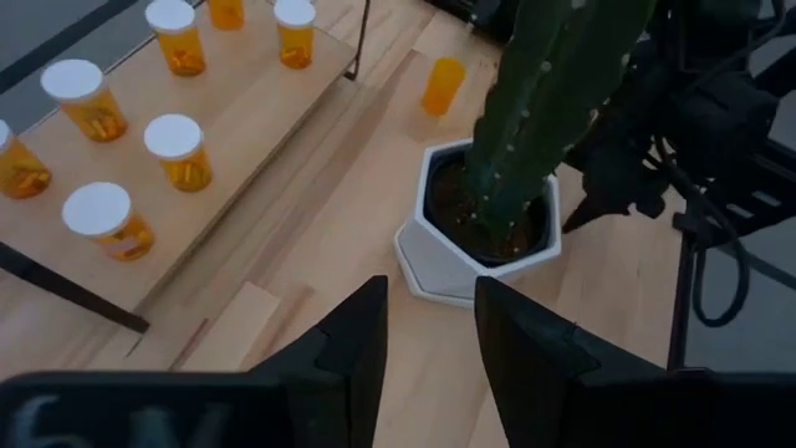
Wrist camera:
Input: If you traced a finger across the picture starting from its right side, would it hit the cactus after the white cap at column 97, row 207?
Output: No.
Input: Which way would a fan aimed from the white cap at column 97, row 207 at the cactus push the air, left or right as seen by the camera?
Output: Right.
Input: A curtain is lowered over the photo from its top edge. Which of the cactus or the white cap at column 97, row 207 gets covered first?
Output: The cactus.
Input: Suppose the white cap at column 97, row 207 were placed in the cactus's spot. Would it appear smaller in the camera image than it does now?
Output: No.
Input: If the picture loses rows of pixels from its bottom, does the white cap at column 97, row 207 outlast the cactus?
Output: No.
